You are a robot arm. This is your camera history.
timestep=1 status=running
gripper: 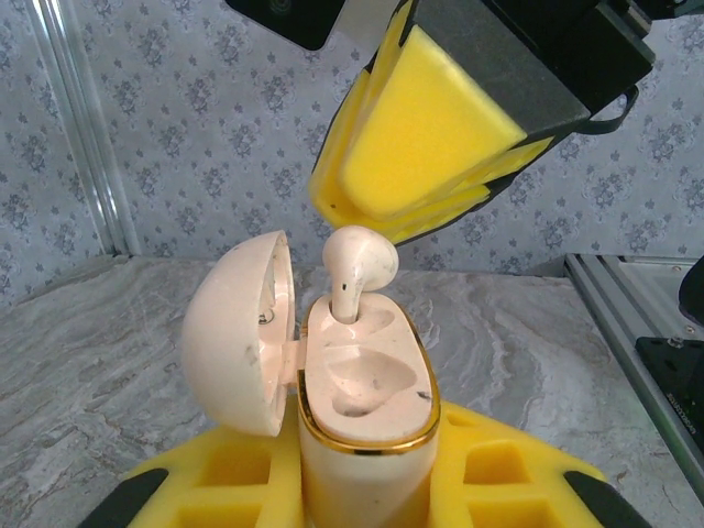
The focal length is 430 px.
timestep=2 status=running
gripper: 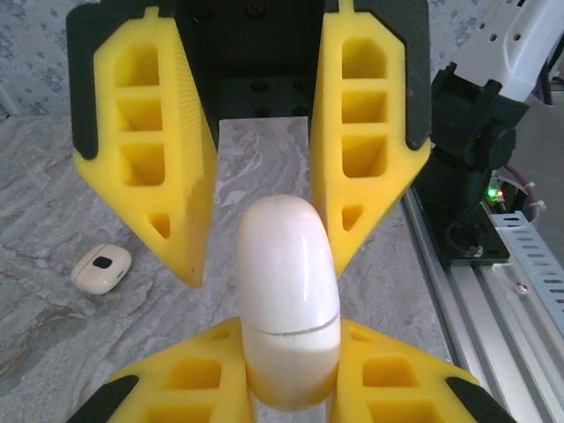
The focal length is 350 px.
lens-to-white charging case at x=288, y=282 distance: 0.061 meters
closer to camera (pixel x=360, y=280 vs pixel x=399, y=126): pixel x=399, y=126
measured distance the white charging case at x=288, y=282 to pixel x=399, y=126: 0.046 meters
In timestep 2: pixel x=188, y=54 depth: 0.095 meters
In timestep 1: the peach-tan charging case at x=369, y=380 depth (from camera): 0.077 meters
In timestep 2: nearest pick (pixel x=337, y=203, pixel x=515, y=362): pixel x=337, y=203
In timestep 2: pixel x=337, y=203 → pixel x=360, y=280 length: 0.277 meters
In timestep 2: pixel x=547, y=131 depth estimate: 0.524 meters
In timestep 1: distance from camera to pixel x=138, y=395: 0.393 meters
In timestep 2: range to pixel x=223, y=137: 0.532 meters
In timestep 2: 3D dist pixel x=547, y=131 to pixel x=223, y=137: 0.497 meters
